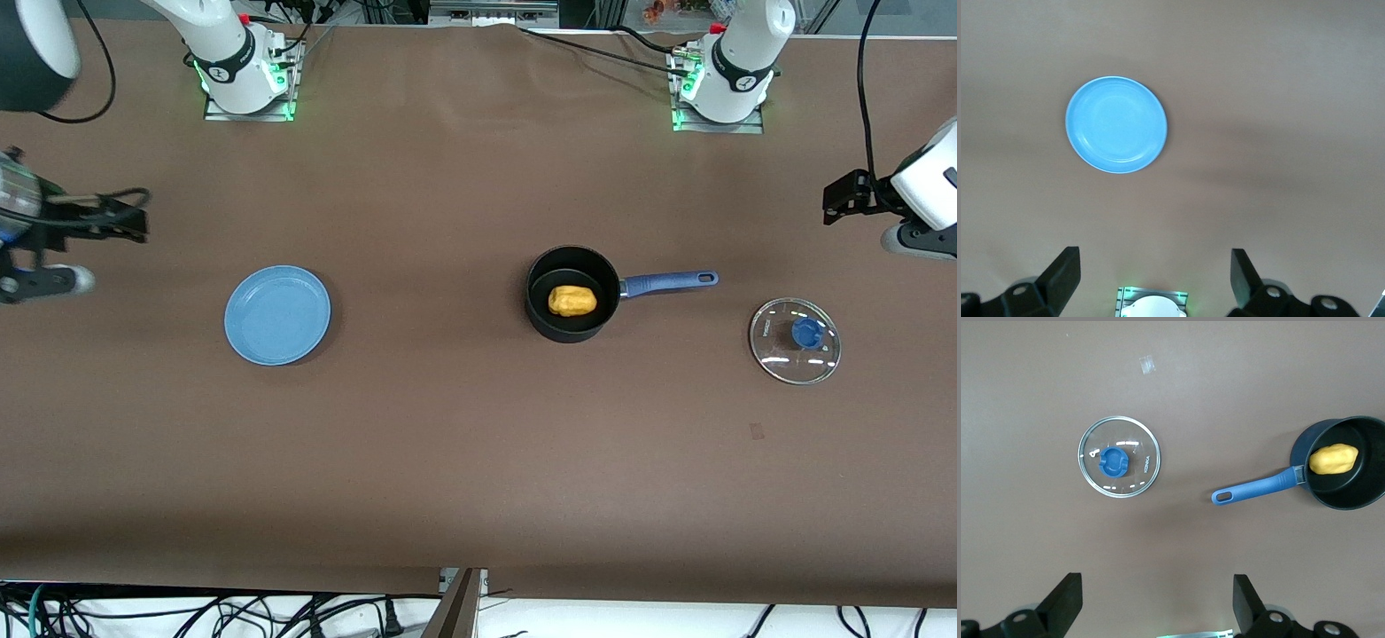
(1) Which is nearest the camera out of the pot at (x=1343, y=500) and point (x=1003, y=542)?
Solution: pot at (x=1343, y=500)
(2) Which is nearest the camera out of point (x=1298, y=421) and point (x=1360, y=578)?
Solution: point (x=1298, y=421)
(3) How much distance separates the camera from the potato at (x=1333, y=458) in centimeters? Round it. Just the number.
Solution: 50
